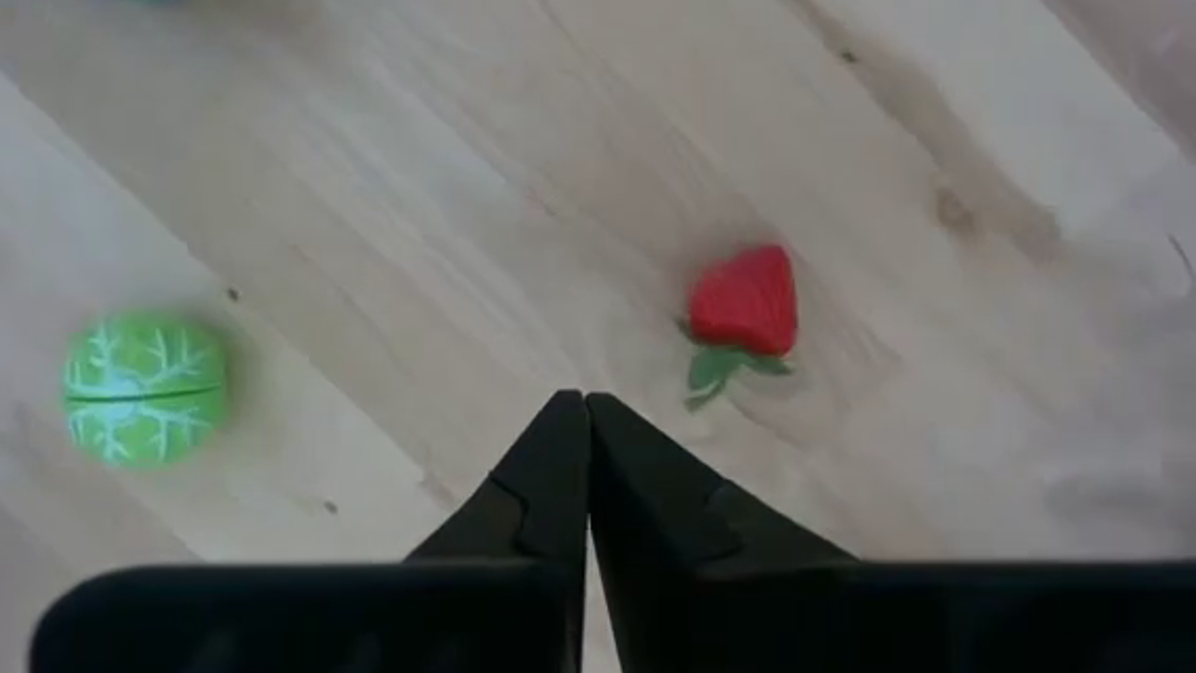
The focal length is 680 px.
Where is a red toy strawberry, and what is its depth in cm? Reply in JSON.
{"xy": [740, 303], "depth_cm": 19.2}
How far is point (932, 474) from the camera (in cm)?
21.6
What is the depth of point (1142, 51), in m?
0.18
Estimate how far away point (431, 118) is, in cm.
21.5
